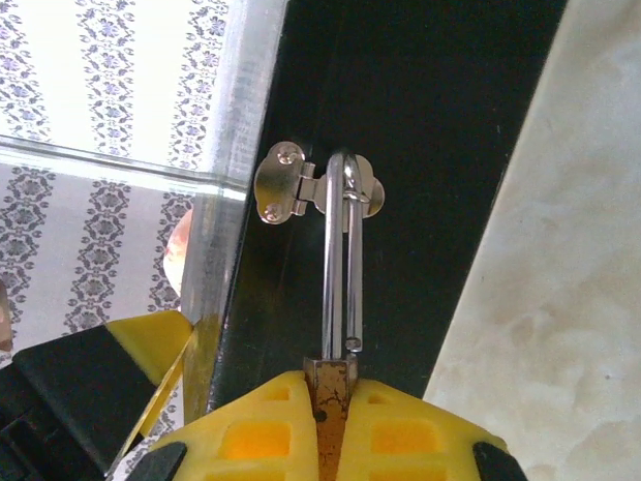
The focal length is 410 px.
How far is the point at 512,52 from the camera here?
0.383 feet

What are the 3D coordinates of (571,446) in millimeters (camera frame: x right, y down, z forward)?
(67, 55, 107)

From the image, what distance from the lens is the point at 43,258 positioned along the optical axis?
72.5 cm

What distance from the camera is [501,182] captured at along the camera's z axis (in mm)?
135

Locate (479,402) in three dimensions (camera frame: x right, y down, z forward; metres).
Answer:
(0.054, 0.055, 0.137)

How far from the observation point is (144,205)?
83.1 cm

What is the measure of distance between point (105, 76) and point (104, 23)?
10.1 cm

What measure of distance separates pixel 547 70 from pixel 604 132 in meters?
0.032

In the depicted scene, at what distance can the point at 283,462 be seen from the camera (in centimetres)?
6.1

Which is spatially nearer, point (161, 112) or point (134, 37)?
point (134, 37)

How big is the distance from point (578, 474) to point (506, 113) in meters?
0.102

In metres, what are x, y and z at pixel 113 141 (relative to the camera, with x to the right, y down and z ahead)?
(-0.392, -0.188, 0.764)

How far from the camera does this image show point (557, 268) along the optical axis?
0.385 feet

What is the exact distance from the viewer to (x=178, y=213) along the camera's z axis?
33.64 inches

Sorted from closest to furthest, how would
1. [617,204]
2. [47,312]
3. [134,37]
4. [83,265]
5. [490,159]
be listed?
[617,204] → [490,159] → [134,37] → [47,312] → [83,265]

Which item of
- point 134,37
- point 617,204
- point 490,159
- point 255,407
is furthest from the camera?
point 134,37

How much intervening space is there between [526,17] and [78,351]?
7.74 inches

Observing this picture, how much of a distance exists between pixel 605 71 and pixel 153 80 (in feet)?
2.110

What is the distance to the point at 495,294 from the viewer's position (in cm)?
13.7

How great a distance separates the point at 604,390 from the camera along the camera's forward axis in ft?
0.332

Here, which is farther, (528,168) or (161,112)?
(161,112)

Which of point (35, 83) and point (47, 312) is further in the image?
point (47, 312)

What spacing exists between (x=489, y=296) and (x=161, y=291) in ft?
2.462
